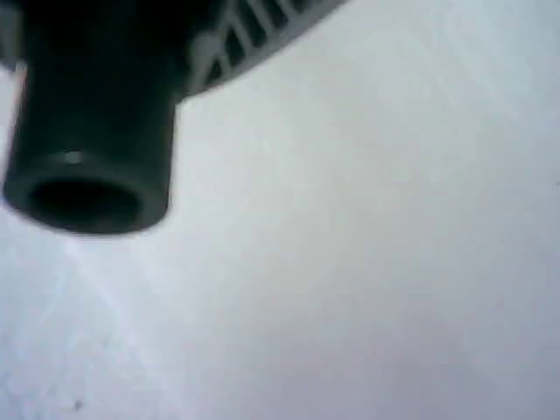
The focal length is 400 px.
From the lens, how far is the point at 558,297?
0.777 ft

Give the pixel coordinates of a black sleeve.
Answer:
(91, 139)

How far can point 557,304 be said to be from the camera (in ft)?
0.781
